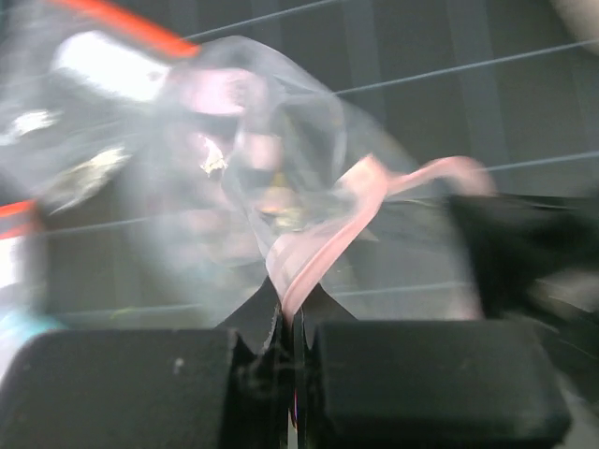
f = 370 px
The distance from the camera to point 117,118 is 44.4 centimetres.
The front-to-back separation from point 483,253 back to point 394,37 is 22.4 centimetres.
Depth-wise, of point 107,80 and point 488,123, the nearer is point 488,123.
The distance of point 394,37 from point 94,46 is about 36.4 centimetres.
As far as I can tell, point 519,38 is 36.6 centimetres from the camera.
Point 94,46 lies at roughly 45.3 centimetres from the camera.
The actual distance between point 519,38 and point 107,80 is close to 46.6 centimetres.
